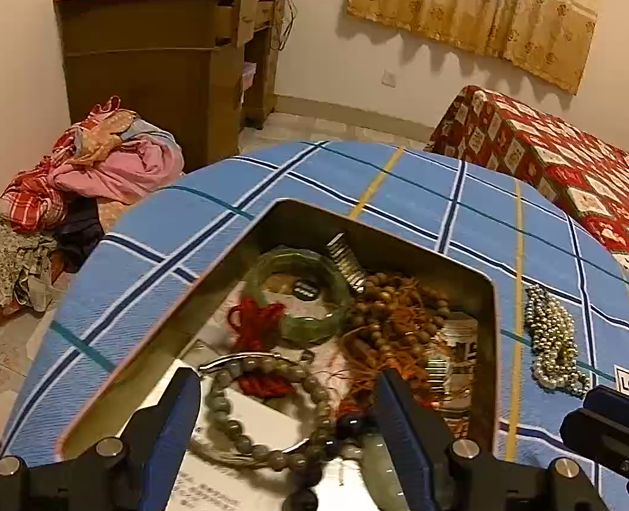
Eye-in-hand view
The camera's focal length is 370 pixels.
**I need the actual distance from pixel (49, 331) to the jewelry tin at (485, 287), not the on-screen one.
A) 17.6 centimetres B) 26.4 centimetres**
B) 26.4 centimetres

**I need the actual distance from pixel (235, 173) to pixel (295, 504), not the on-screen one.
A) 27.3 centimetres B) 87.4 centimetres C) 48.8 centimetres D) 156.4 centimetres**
A) 27.3 centimetres

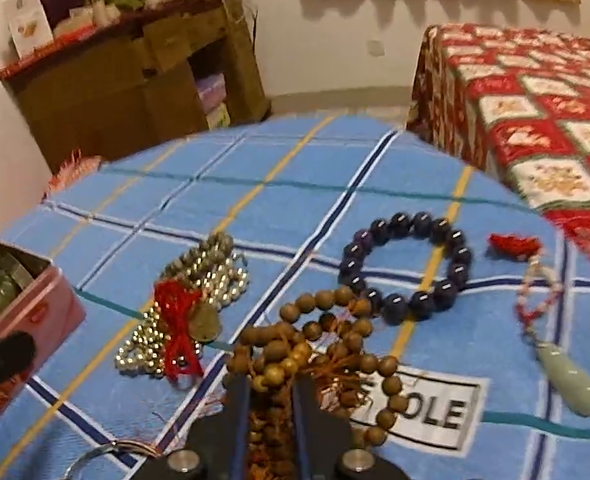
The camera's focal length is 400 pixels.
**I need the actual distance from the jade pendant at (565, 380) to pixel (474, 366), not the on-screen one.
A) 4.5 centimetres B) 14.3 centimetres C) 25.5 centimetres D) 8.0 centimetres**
A) 4.5 centimetres

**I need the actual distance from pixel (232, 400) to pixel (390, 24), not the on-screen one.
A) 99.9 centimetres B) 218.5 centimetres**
B) 218.5 centimetres

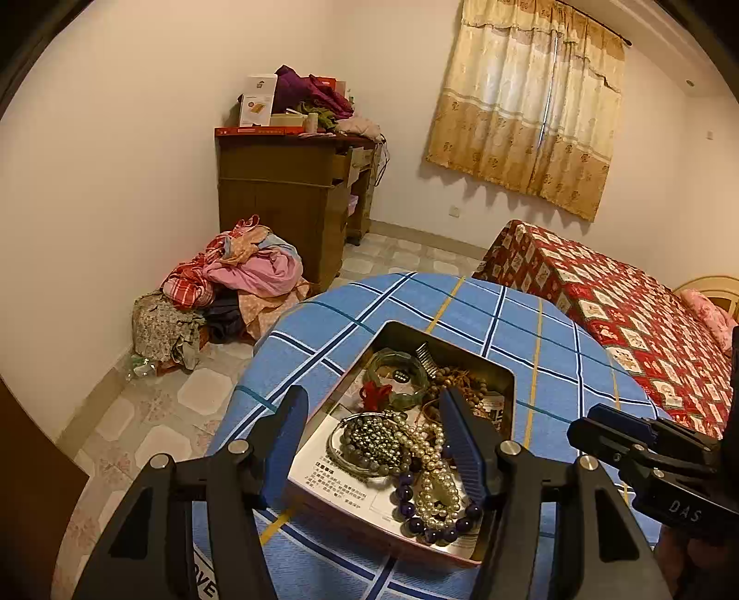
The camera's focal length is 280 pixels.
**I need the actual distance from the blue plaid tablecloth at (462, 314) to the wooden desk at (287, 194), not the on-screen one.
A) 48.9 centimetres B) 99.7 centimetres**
B) 99.7 centimetres

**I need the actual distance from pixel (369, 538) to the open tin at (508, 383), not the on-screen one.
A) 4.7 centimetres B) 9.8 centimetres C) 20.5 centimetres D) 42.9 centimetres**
C) 20.5 centimetres

